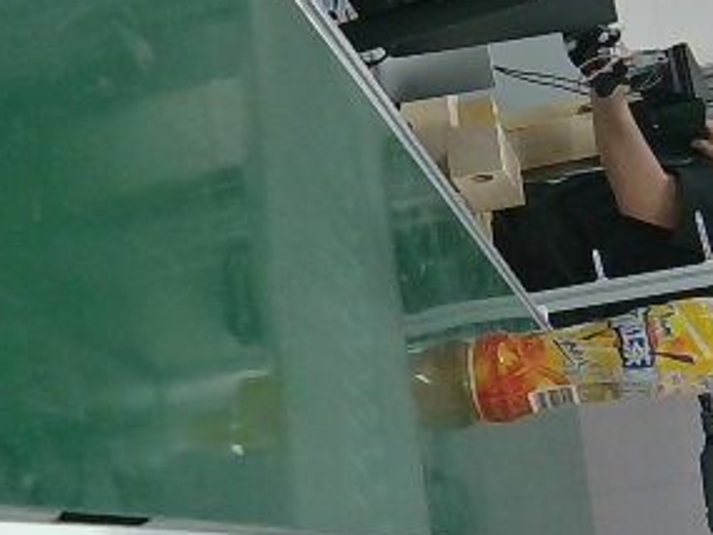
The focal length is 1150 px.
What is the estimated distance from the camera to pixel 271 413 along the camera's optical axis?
1.344ft

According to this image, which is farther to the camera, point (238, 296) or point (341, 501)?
point (341, 501)

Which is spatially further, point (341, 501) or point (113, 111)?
point (341, 501)

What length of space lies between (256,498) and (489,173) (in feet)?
5.663

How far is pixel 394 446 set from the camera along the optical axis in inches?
22.38

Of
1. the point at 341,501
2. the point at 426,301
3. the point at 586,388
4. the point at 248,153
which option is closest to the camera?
the point at 248,153

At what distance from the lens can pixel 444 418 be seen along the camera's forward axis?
0.711 meters

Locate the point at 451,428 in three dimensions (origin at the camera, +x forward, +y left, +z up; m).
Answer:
(0.724, -0.060, -0.102)

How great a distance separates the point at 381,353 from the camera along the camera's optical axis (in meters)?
0.577

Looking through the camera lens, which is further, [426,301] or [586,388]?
[586,388]

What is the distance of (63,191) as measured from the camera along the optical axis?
29.1 cm

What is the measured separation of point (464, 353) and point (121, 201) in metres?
0.511

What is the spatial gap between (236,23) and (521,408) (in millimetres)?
481

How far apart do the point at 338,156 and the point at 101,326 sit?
10.91 inches

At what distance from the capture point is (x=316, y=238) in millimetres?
499

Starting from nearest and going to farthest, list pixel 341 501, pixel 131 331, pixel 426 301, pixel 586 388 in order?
pixel 131 331 → pixel 341 501 → pixel 426 301 → pixel 586 388

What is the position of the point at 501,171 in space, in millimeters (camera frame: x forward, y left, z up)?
(2064, -260, 172)

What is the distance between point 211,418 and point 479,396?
1.616ft

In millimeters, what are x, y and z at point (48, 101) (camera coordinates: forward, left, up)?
(293, 77, 42)

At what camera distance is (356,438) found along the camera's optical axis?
507mm

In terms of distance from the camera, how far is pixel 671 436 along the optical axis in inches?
67.60

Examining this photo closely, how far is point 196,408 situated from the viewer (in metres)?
0.347

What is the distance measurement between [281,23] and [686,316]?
48.8 centimetres
